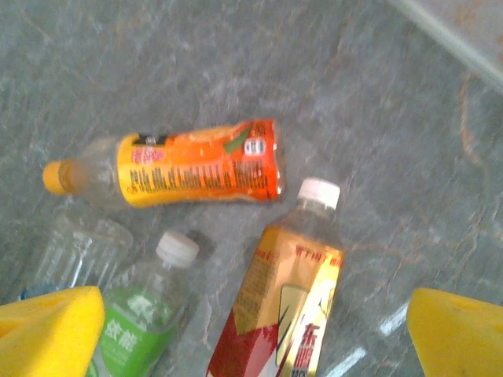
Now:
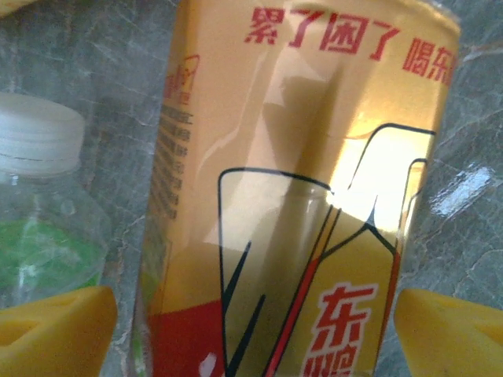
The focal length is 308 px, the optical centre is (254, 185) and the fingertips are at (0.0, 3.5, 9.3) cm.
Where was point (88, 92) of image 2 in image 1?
[193, 230]
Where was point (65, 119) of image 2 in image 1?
[195, 247]
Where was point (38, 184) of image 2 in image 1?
[177, 271]
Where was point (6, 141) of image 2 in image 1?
[176, 253]
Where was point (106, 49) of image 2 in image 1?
[207, 215]
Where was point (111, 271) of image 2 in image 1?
[180, 323]
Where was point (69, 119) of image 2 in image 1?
[196, 247]
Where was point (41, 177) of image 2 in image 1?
[177, 268]
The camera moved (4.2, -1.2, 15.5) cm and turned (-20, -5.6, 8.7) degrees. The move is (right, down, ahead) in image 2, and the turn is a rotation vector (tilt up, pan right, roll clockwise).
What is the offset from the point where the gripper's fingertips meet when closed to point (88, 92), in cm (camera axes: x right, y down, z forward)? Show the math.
In image 1: (193, 230)
Lens distortion: small
Corrected for the turn = (193, 230) rotated by (20, 5.6, -8.7) degrees = (223, 128)
Shift in x = 223 − 88 = 135 px
Pixels from centre = 223 − 254 = -31 px
Depth = (focal length × move right − pixels from centre × move ahead) ÷ shift = (308 × 4.2 − (-31) × 15.5) ÷ 135 = (1293.6 − (-480.5)) ÷ 135 = 1774.1 ÷ 135 = 13.1 cm
Right of the camera = (x − centre x) × depth ÷ focal length = (88 − 254) × 13.1 ÷ 308 = -7.1 cm
Down from the camera = (y − centre y) × depth ÷ focal length = (92 − 185) × 13.1 ÷ 308 = -4.0 cm
Offset = (right, down, depth) − fingertips = (-7.1, -4.0, 13.1) − (0.0, 3.5, 9.3) = (-7.1, -7.5, 3.8) cm
Would closing now pinch that exact spot? no
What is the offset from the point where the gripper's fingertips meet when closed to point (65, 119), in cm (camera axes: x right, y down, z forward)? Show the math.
In image 1: (195, 247)
Lens distortion: small
Corrected for the turn = (195, 247) rotated by (20, 5.6, -8.7) degrees = (228, 144)
Shift in x = 228 − 65 = 163 px
Pixels from centre = 228 − 254 = -26 px
Depth = (focal length × move right − pixels from centre × move ahead) ÷ shift = (308 × 4.2 − (-26) × 15.5) ÷ 163 = (1293.6 − (-403)) ÷ 163 = 1696.6 ÷ 163 = 10.4 cm
Right of the camera = (x − centre x) × depth ÷ focal length = (65 − 254) × 10.4 ÷ 308 = -6.4 cm
Down from the camera = (y − centre y) × depth ÷ focal length = (119 − 185) × 10.4 ÷ 308 = -2.2 cm
Offset = (right, down, depth) − fingertips = (-6.4, -2.2, 10.4) − (0.0, 3.5, 9.3) = (-6.4, -5.7, 1.1) cm
Would closing now pinch that exact spot? no
